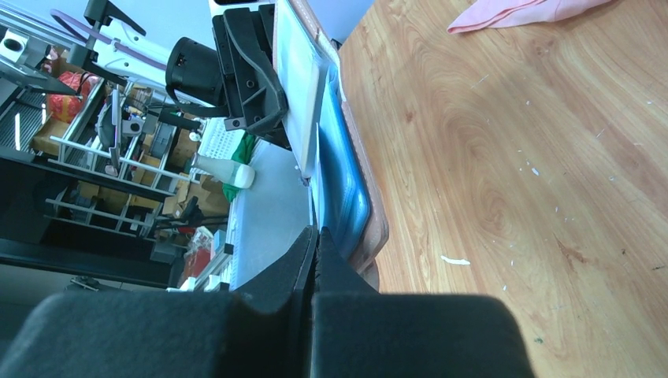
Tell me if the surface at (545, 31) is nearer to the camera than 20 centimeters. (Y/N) N
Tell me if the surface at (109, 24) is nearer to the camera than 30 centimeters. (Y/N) N
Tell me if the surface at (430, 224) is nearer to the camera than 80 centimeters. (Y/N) Y
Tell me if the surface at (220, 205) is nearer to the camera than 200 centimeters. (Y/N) N
